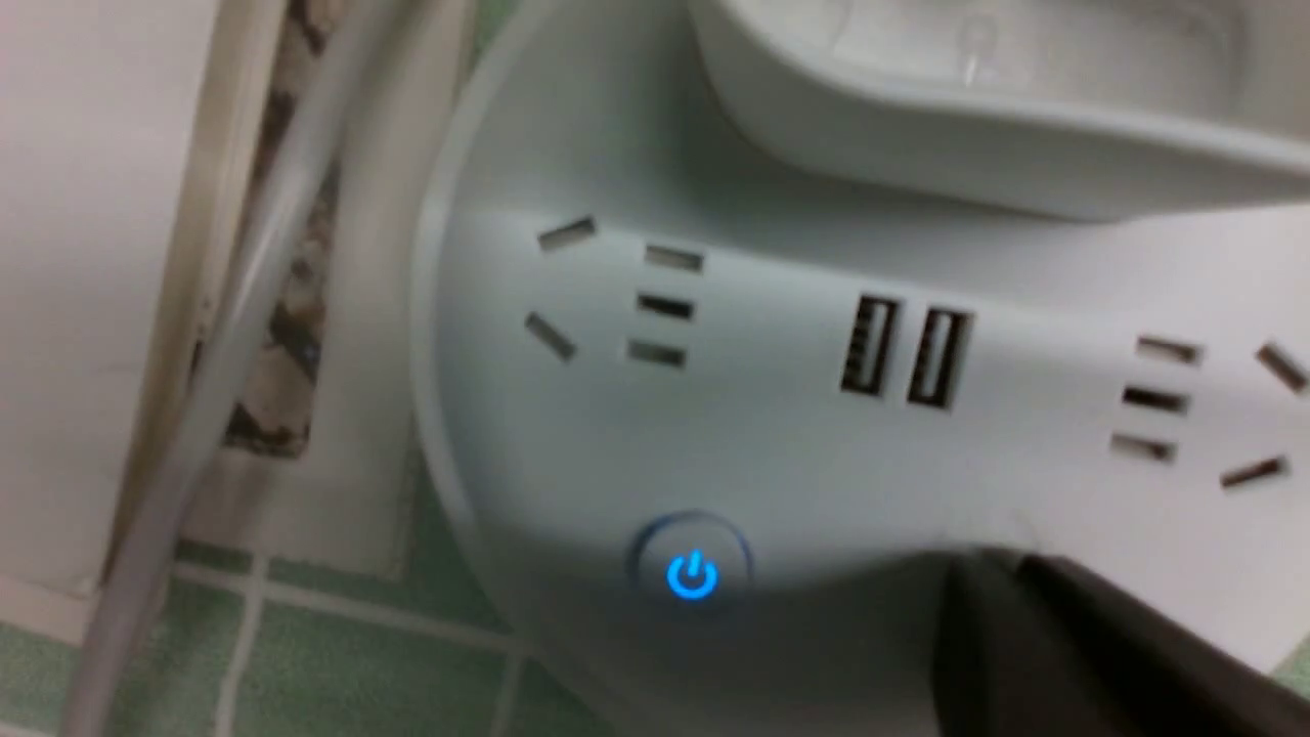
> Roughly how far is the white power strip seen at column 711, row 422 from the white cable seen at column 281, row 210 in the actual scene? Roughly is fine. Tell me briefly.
Around 6 cm, point to point.
